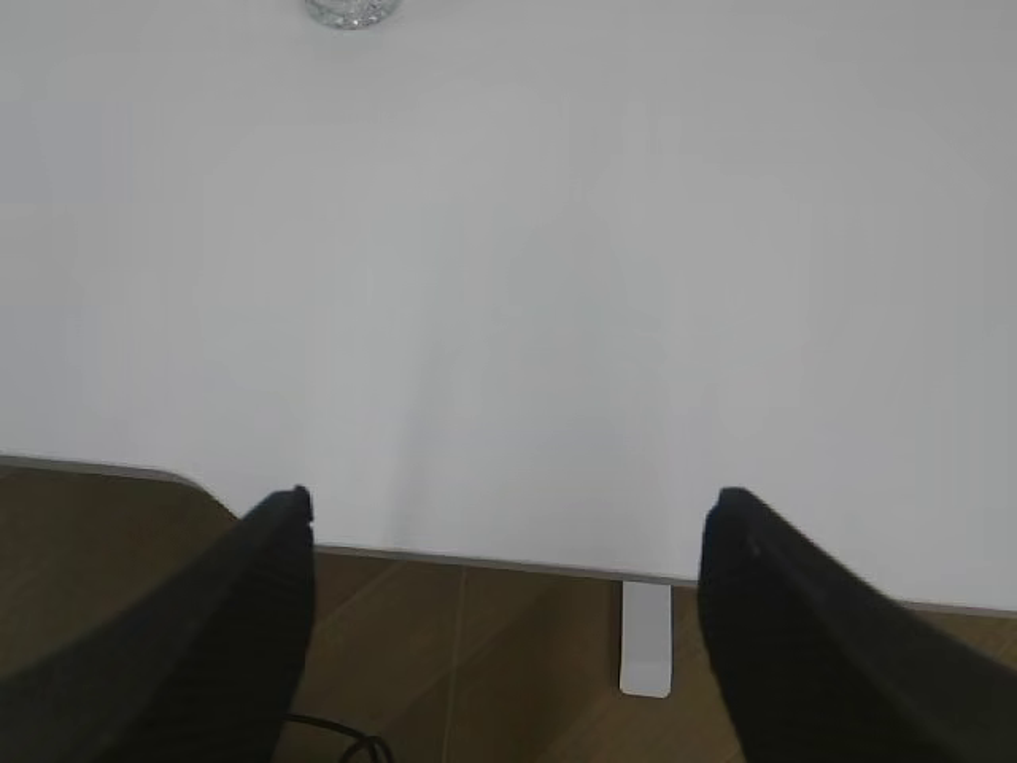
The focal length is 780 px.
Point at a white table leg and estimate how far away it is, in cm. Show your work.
Location: (645, 639)
Edges: (620, 639), (672, 639)
Span in the image = 672 - 620 = 52 px
Real span ≈ 7.0 cm
Distance from the camera = focal length × real span / span in the image = 780 × 7.0 / 52 = 105.0 cm
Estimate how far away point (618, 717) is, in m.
1.020
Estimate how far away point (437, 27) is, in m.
0.450
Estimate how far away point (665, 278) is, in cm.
38.0
